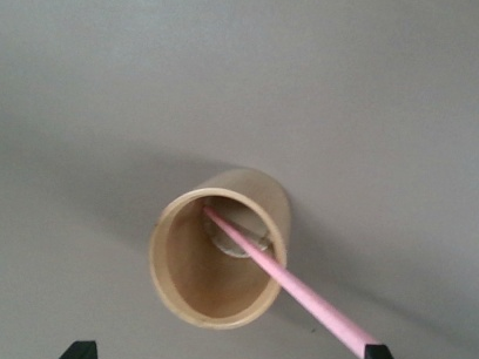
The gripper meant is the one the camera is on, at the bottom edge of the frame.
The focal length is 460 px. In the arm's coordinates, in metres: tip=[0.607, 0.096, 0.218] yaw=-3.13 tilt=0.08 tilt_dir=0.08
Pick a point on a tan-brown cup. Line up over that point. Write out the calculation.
Tan-brown cup: pixel (222, 259)
Where the gripper would land: (269, 231)
Offset right in the picture ≈ -0.036 m
Offset up in the picture ≈ -0.019 m
Picture right, in the arm's axes = (cos(yaw), sin(yaw)) = (cos(-3.13), sin(-3.13)) = (-1.000, -0.012)
Picture up, in the arm's axes = (-sin(yaw), cos(yaw)) = (0.012, -1.000)
Move = offset right × picture right + offset up × picture up = -0.036 × (-1.000, -0.012) + (-0.019) × (0.012, -1.000) = (0.036, 0.019) m
Target = tip + move = (0.607, 0.096) + (0.036, 0.019) = (0.643, 0.115) m
Distance to move = √(0.036² + 0.019²) = 0.041 m
Lined up before the move (within 0.02 m)? 0.041 ≥ 0.02, so no
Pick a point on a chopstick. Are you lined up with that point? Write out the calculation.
Chopstick: pixel (292, 286)
Where the gripper would land: (269, 231)
Offset right in the picture ≈ 0.020 m
Offset up in the picture ≈ 0.003 m
Picture right, in the arm's axes = (cos(yaw), sin(yaw)) = (cos(-3.13), sin(-3.13)) = (-1.000, -0.012)
Picture up, in the arm's axes = (-sin(yaw), cos(yaw)) = (0.012, -1.000)
Move = offset right × picture right + offset up × picture up = 0.020 × (-1.000, -0.012) + 0.003 × (0.012, -1.000) = (-0.020, -0.003) m
Target = tip + move = (0.607, 0.096) + (-0.020, -0.003) = (0.587, 0.093) m
Distance to move = √((-0.020)² + (-0.003)²) = 0.02022 m
Lined up (within 0.02 m)? 0.02022 ≥ 0.02, so no
